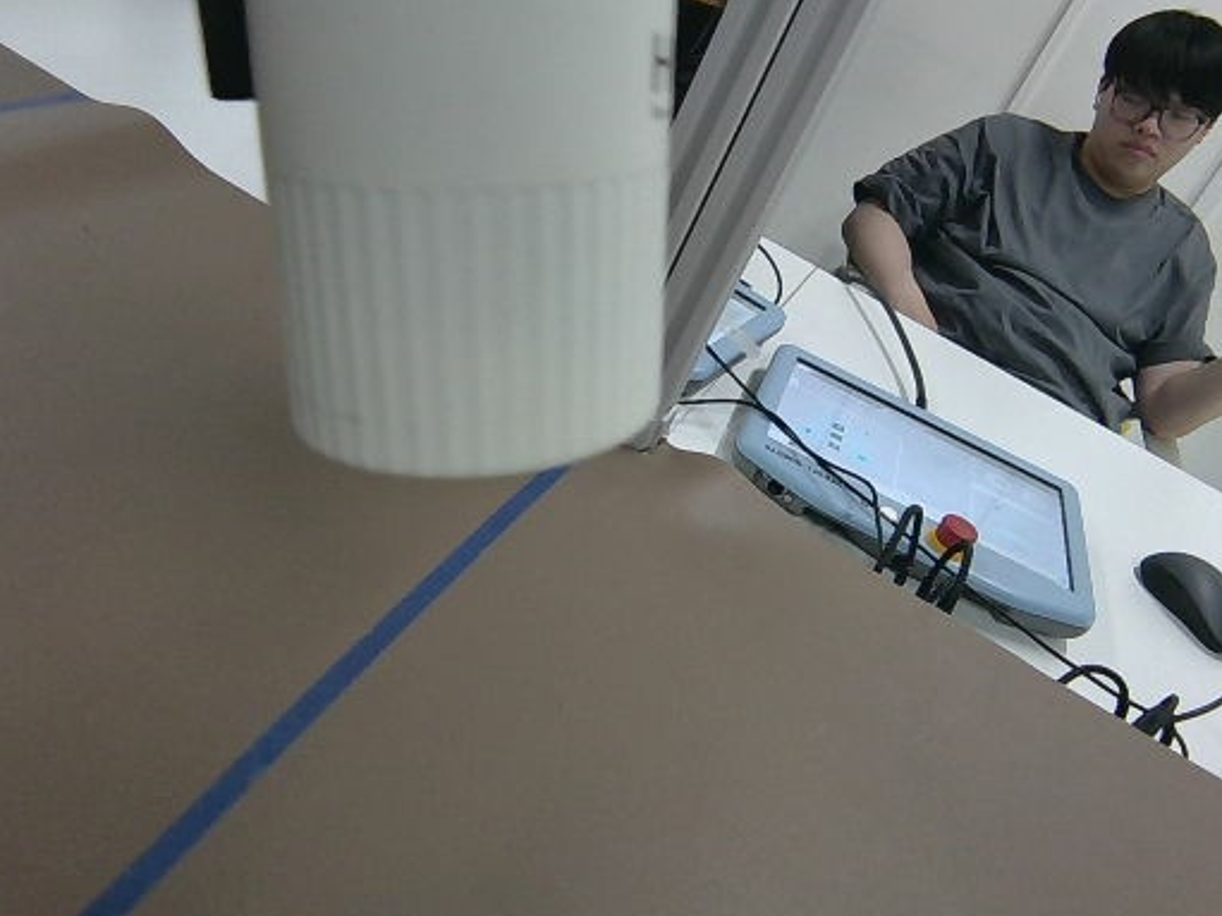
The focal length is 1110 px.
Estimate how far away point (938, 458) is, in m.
0.94
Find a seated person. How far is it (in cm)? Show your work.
Location: (1074, 261)
Edge pixels: (1022, 118), (1202, 426)
Size in pixels = √((1202 − 1022)² + (426 − 118)²) = 357 px
Physical size ≈ 54.8 cm
Distance from the camera = focal length × physical size / size in pixels = 1110 × 54.8 / 357 = 170.4 cm
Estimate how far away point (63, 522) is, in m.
0.42
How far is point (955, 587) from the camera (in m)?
0.70
